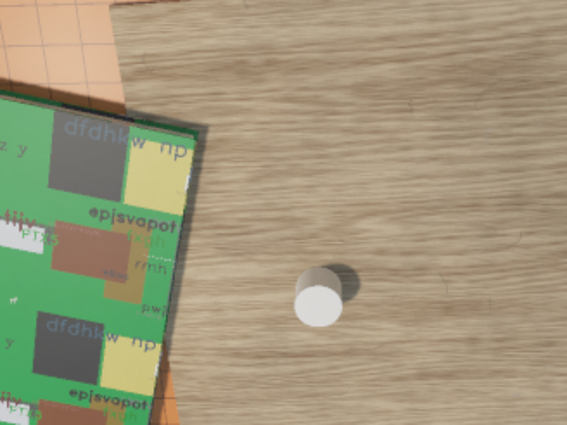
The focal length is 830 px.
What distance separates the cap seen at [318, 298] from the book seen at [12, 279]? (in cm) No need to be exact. 13
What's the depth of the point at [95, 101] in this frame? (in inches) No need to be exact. 13
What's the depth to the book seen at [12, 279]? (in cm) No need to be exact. 35
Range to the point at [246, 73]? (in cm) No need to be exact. 32
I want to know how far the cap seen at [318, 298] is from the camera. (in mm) 343
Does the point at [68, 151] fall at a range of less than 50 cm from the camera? Yes
